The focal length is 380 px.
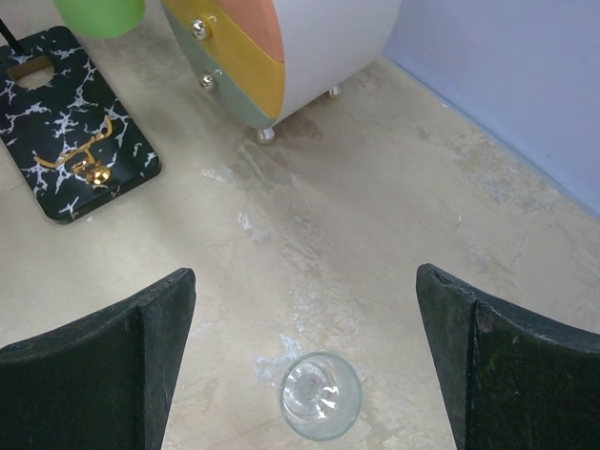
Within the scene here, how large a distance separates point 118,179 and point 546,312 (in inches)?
21.83

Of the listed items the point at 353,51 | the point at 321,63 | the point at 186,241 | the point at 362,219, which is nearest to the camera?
the point at 321,63

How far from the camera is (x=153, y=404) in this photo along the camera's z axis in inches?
4.27

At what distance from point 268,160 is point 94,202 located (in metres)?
0.216

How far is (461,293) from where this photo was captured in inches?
4.20

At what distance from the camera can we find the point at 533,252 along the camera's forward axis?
19.47 inches

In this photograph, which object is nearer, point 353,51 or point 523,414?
point 523,414

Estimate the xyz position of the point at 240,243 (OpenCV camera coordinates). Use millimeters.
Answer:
(-71, 23, 455)

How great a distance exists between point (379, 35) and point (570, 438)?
1.408 ft

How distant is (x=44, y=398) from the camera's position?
0.065 metres

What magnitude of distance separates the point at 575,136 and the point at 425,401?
15.89 inches

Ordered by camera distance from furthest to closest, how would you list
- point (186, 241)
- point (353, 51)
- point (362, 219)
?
point (362, 219) → point (186, 241) → point (353, 51)

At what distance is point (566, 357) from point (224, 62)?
0.421m

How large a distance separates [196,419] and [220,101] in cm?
37.4

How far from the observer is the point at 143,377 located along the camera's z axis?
103mm

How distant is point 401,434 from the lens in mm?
398

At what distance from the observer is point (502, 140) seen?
22.23 inches

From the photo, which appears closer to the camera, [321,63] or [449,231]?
[321,63]

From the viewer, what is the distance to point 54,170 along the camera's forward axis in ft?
1.449

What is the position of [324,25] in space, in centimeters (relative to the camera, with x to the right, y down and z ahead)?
(2.3, -18.3, 34.3)

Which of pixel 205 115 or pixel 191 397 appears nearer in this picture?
pixel 191 397

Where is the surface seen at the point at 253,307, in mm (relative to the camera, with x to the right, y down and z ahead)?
(-54, 95, 430)

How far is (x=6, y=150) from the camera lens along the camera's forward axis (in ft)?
1.522
